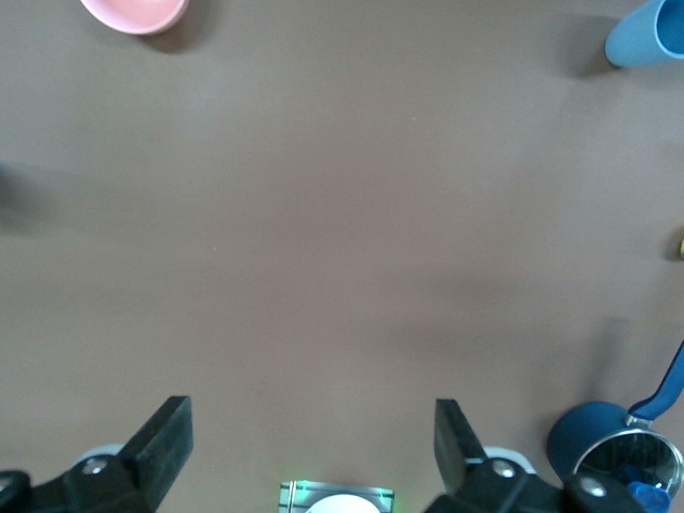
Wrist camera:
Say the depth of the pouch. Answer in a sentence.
No pouch in view, so I can't say.
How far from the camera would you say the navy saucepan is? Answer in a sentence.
The navy saucepan has a depth from the camera of 62.9 centimetres.
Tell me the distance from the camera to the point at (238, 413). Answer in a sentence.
The point at (238, 413) has a depth from the camera of 67.1 centimetres.
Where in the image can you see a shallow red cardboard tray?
I don't see any shallow red cardboard tray in this image.
